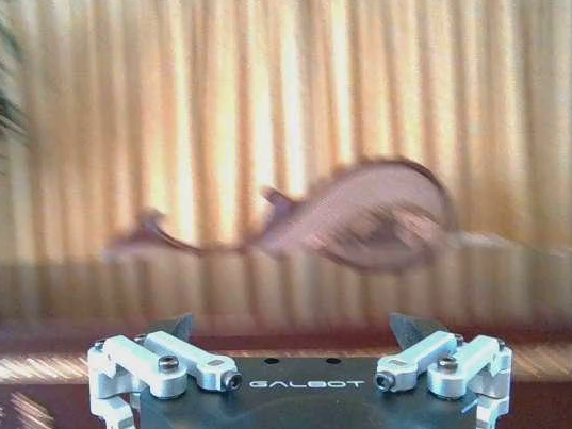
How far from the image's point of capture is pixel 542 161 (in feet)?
7.878

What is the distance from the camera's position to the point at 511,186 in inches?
93.60

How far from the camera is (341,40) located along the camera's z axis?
2.433 metres

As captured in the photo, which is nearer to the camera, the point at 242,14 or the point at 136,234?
the point at 136,234

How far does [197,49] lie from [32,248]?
159.1 centimetres

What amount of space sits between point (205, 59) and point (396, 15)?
113.5 centimetres

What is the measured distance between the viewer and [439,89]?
2417 millimetres

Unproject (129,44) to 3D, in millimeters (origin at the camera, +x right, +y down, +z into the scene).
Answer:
(-938, -1022, 2481)

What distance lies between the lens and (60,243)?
8.260 feet

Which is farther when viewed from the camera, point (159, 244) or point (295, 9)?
point (295, 9)

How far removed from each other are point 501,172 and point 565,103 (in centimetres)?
50.9

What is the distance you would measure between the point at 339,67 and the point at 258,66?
46.9 centimetres

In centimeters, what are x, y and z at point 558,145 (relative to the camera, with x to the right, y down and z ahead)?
(153.4, -38.9, 239.0)

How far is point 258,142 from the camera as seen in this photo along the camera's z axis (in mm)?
2459

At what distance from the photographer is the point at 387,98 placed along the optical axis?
2442 mm

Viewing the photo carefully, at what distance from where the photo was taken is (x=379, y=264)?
62.78 inches

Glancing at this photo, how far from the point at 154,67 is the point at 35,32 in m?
0.780

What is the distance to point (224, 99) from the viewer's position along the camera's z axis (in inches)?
97.14

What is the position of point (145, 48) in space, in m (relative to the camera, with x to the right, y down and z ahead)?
(-0.840, -0.994, 2.479)

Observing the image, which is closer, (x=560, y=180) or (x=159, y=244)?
(x=159, y=244)

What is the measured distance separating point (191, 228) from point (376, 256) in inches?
49.98
